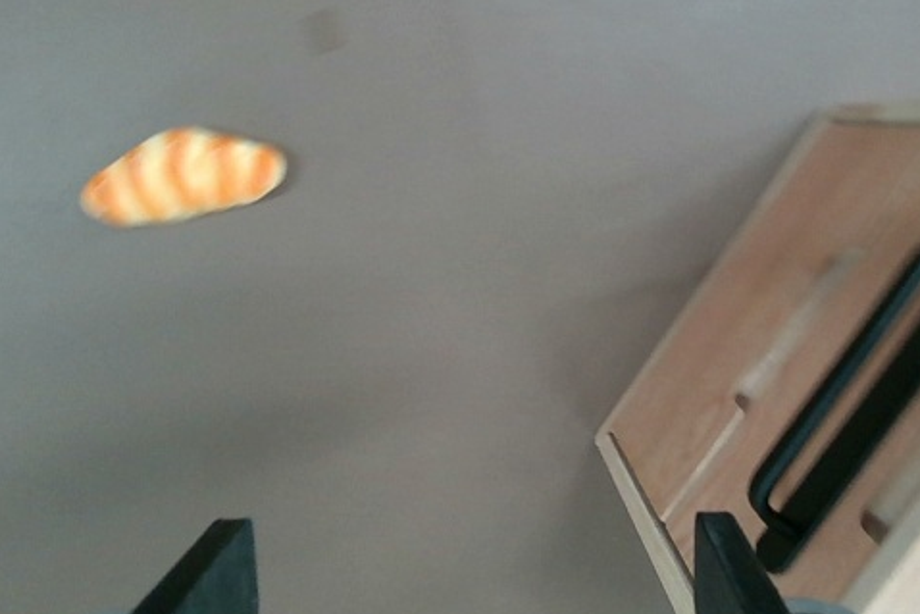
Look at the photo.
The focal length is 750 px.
The end effector reaches the roll at pixel (185, 174) with its fingertips after moving 229 millimetres to the left, 46 millimetres up and 384 millimetres forward.
Counting only the direction the gripper points, the handle at pixel (876, 387) is ahead of the jaw tips by 201 millimetres.
To line up with the handle at pixel (876, 387), the gripper must shift right.
